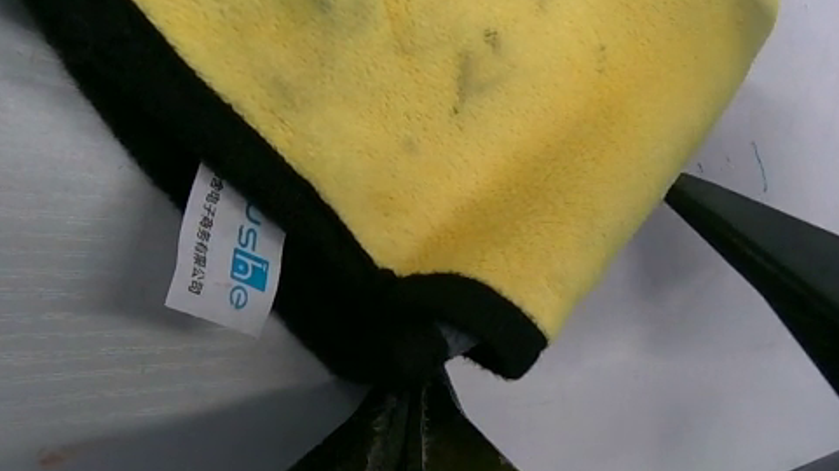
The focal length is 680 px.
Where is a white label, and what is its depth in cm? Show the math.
Pixel: (227, 262)
Endpoints: (207, 320), (246, 202)
Size in pixels = √((246 − 207)² + (320 − 202)²) = 124 px
Physical size ≈ 2.0 cm
Distance from the camera = focal length × physical size ÷ size in pixels = 680 × 2.0 ÷ 124 = 11.0 cm
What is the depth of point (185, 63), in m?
0.10
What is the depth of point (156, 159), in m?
0.11
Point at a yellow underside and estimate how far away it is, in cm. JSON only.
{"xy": [487, 32], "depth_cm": 13.7}
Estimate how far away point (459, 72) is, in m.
0.13
